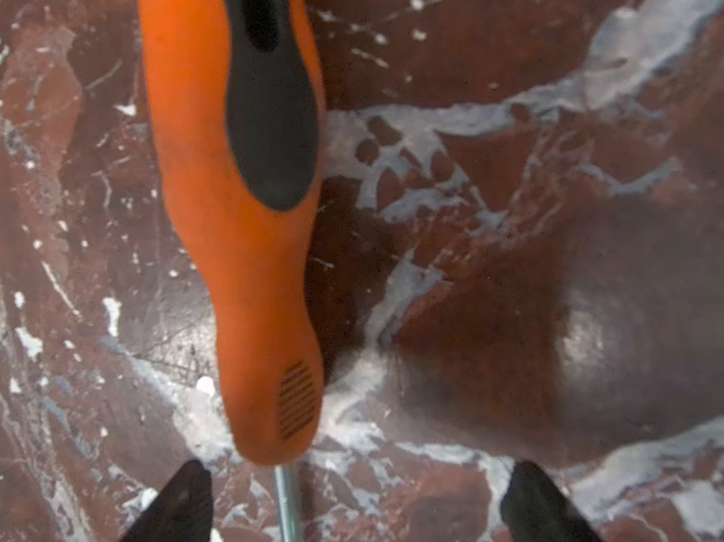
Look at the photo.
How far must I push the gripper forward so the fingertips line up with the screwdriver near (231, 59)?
Approx. 1.5 cm.
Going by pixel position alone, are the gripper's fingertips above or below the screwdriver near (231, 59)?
Below.
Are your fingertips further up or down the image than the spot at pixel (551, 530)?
Up.
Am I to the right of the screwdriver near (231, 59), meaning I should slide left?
yes
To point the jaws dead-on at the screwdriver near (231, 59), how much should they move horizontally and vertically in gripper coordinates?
Left by 1.8 cm and up by 7.3 cm.
